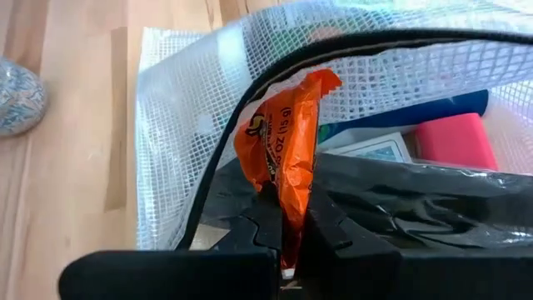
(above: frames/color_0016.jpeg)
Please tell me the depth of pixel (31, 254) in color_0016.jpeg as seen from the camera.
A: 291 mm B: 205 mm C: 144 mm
B
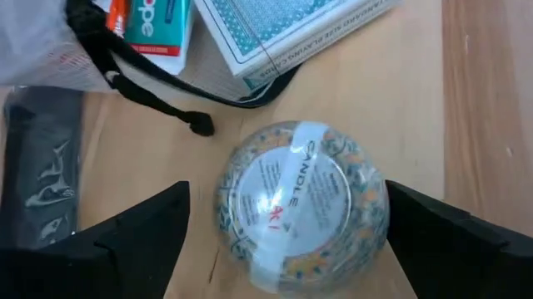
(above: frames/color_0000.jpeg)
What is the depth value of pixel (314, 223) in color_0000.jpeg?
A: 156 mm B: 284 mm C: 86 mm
C
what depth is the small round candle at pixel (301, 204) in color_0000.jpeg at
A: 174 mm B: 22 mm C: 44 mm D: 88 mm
D
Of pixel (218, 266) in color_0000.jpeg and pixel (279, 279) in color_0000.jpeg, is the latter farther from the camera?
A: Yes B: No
B
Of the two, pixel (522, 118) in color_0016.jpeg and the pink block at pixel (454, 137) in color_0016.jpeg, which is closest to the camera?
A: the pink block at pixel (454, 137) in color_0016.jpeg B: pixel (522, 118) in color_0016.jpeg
A
